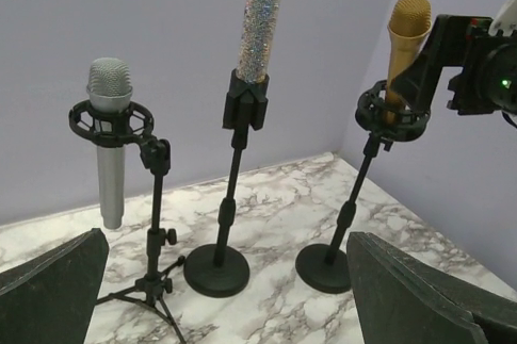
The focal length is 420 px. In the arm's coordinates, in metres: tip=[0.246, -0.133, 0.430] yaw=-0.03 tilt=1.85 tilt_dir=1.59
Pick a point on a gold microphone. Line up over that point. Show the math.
Gold microphone: at (410, 16)
Where the gripper would land: below the picture
Gap right in the picture ~ 0.189 m
Gap up in the picture ~ 0.392 m
Picture right, in the arm's axes = (cos(yaw), sin(yaw)) = (cos(-0.03), sin(-0.03)) = (1.000, -0.030)
Picture up, in the arm's axes = (-sin(yaw), cos(yaw)) = (0.030, 1.000)
Move = gap right * picture right + gap up * picture up = 0.189 * (1.000, -0.030) + 0.392 * (0.030, 1.000) = (0.201, 0.386) m
Goal = tip + move = (0.246, -0.133) + (0.201, 0.386) = (0.447, 0.253) m
Length of the move = sqrt(0.201**2 + 0.386**2) = 0.435 m
Lined up before moving (within 0.02 m)? 0.435 >= 0.02, so no
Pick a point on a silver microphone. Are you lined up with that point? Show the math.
Silver microphone: at (110, 89)
Where the gripper would land: below the picture
Gap right in the picture ~ -0.129 m
Gap up in the picture ~ 0.318 m
Picture right, in the arm's axes = (cos(yaw), sin(yaw)) = (cos(-0.03), sin(-0.03)) = (1.000, -0.030)
Picture up, in the arm's axes = (-sin(yaw), cos(yaw)) = (0.030, 1.000)
Move = gap right * picture right + gap up * picture up = -0.129 * (1.000, -0.030) + 0.318 * (0.030, 1.000) = (-0.119, 0.322) m
Goal = tip + move = (0.246, -0.133) + (-0.119, 0.322) = (0.127, 0.189) m
Length of the move = sqrt((-0.119)**2 + 0.322**2) = 0.343 m
Lined up (within 0.02 m)? 0.343 >= 0.02, so no
